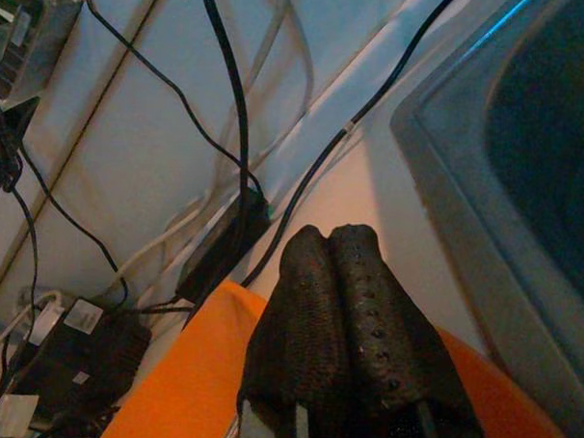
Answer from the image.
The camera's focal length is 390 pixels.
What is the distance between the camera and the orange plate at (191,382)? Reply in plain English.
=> The orange plate at (191,382) appears at a camera distance of 20.0 centimetres.
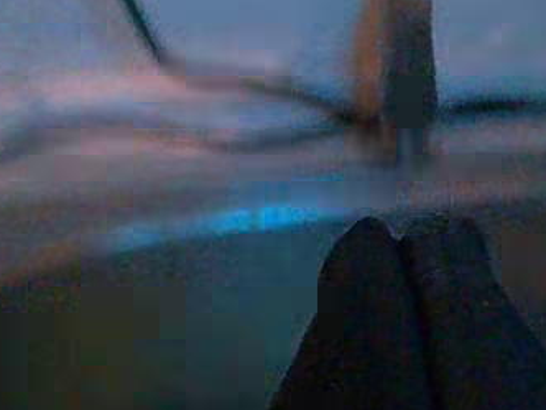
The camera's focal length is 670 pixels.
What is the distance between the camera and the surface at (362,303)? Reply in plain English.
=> The surface at (362,303) appears at a camera distance of 7.2 centimetres.
